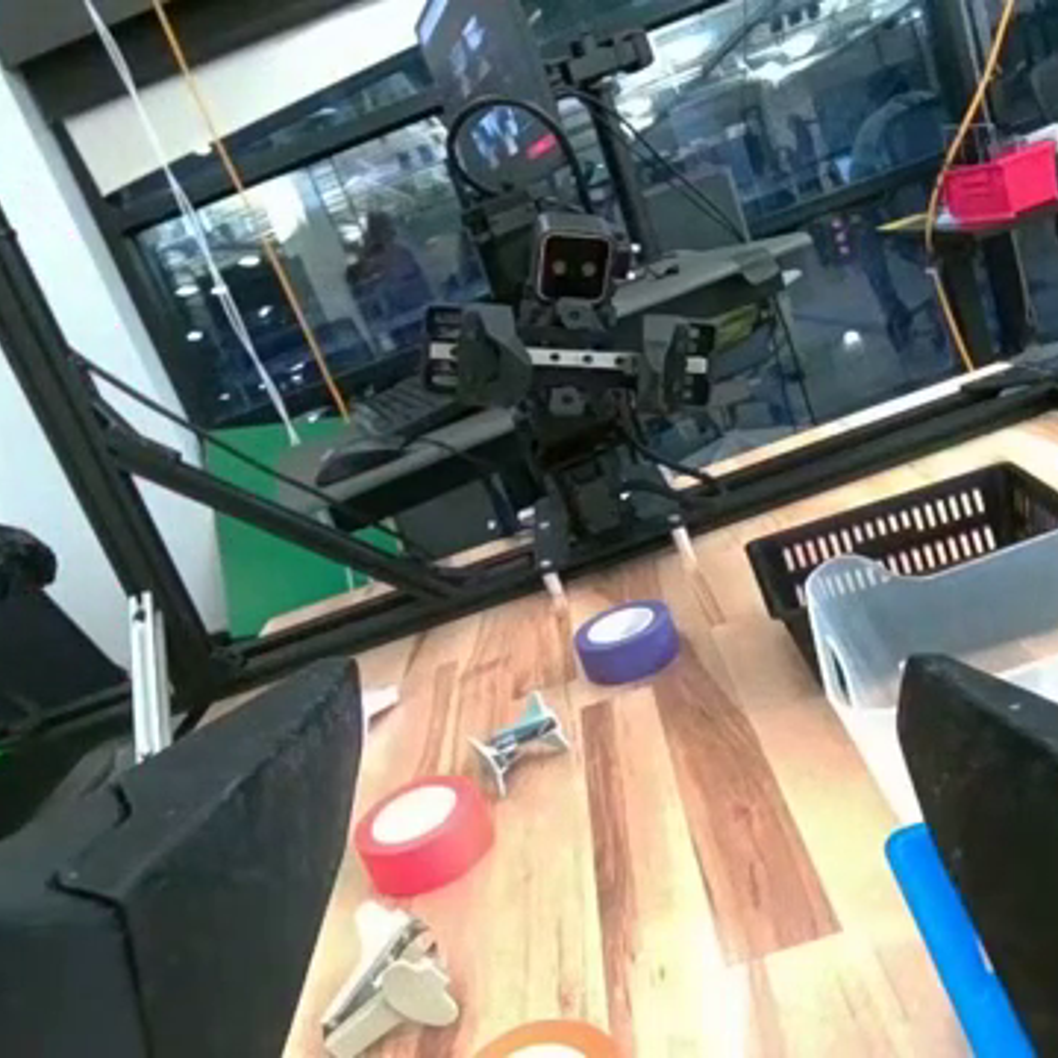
[request] Express the location of the purple roll relative to the camera as a 3D vector in millimetres, with the axes being x right, y down, z forward.
[reply] (41, 65, 568)
